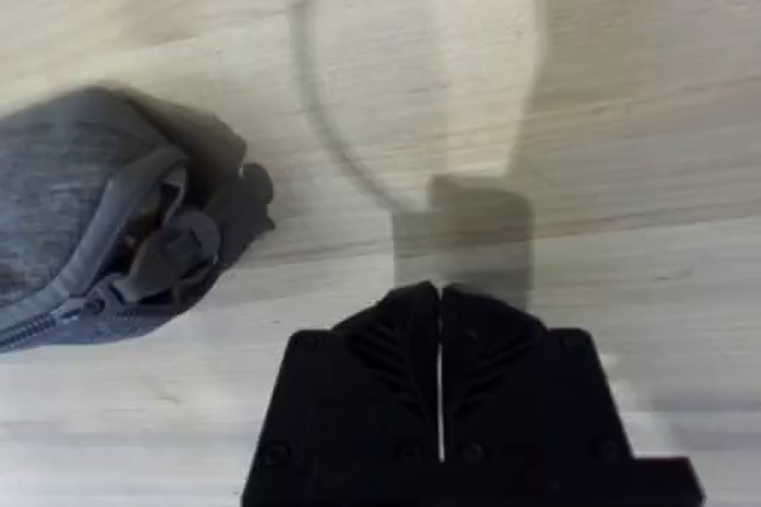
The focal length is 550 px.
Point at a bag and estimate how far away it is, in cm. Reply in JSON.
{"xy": [101, 225], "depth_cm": 16.5}
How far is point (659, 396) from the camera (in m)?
0.225
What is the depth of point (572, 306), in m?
0.210
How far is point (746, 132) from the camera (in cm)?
16.4
